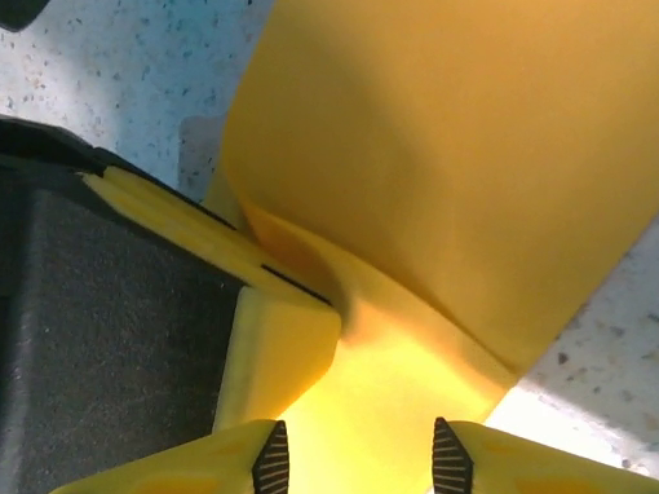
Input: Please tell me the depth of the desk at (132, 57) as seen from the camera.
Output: Approx. 6.1 inches.
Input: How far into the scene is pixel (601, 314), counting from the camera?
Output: Approx. 3.7 inches.
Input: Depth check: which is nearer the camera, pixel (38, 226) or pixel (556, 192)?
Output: Pixel (38, 226).
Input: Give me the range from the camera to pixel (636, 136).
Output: Approx. 3.4 inches.
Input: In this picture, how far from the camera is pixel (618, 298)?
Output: Approx. 3.7 inches.
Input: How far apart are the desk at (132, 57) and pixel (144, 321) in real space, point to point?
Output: Approx. 4.1 inches.
